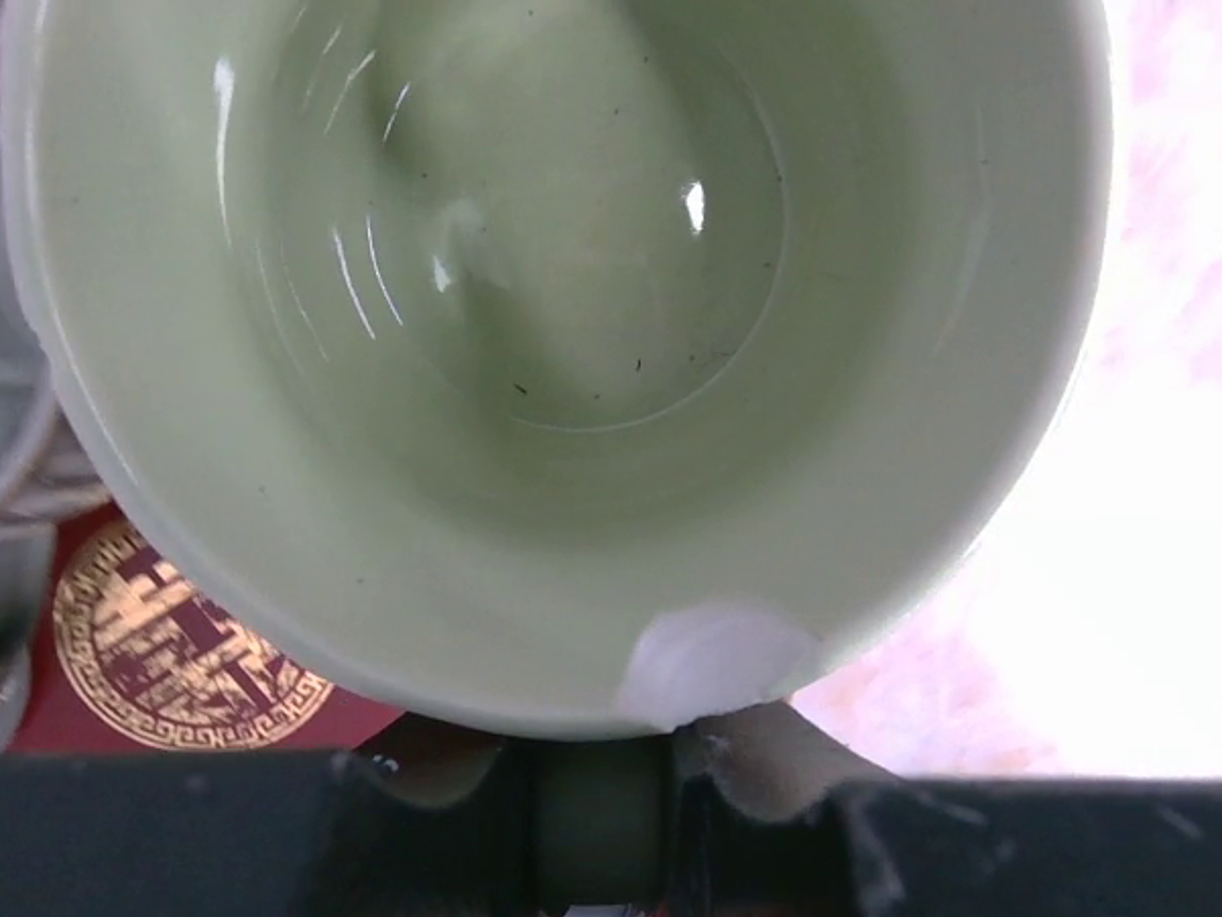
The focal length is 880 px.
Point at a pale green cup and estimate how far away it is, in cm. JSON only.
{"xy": [558, 299], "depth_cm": 15.1}
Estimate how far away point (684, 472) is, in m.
0.13
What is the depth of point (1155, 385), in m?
0.26
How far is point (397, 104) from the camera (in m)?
0.14
